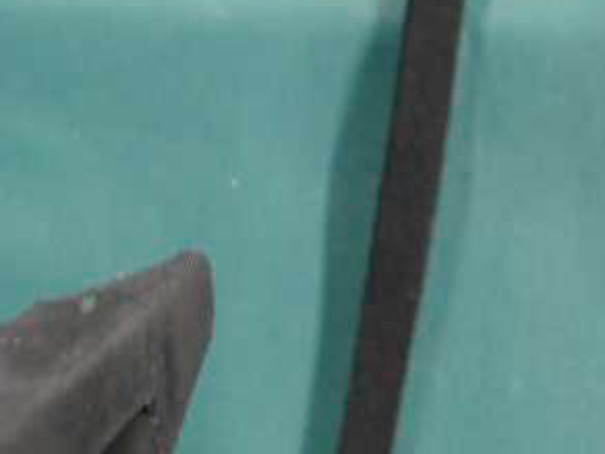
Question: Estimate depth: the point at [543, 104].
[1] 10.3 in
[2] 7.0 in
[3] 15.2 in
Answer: 1

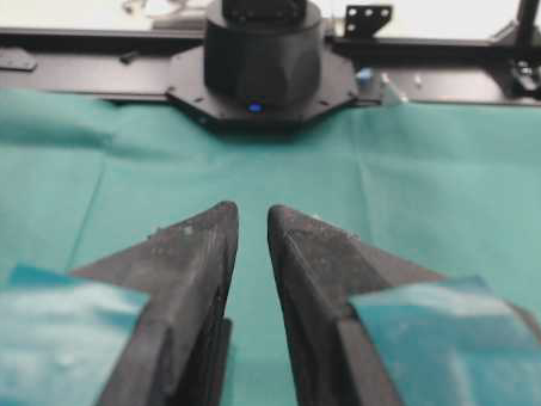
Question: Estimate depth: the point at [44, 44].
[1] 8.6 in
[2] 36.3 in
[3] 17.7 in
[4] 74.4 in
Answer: 2

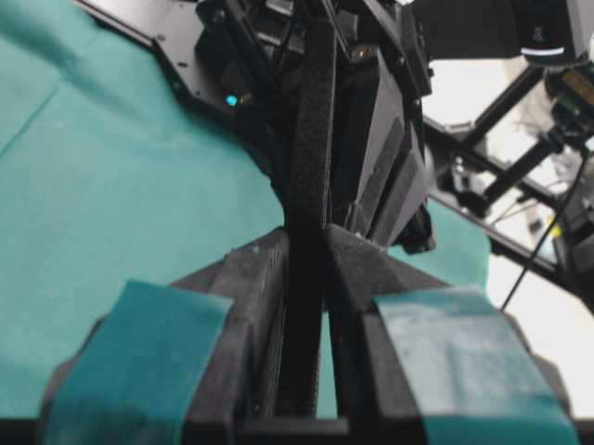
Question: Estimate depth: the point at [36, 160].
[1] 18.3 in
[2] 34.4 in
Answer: 1

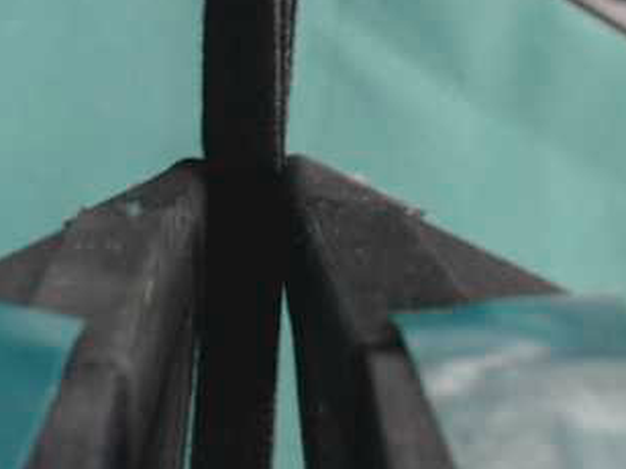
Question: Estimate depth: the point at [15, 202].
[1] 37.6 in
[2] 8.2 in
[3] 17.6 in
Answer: 3

